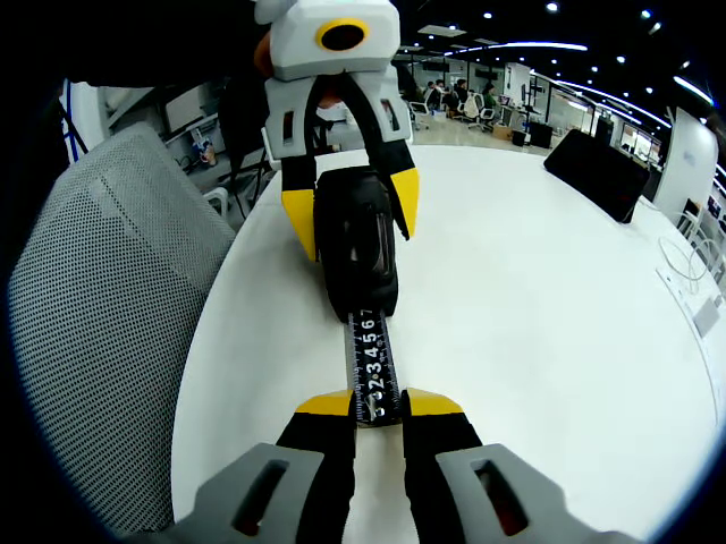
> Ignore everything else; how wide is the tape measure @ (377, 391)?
0.9 inches
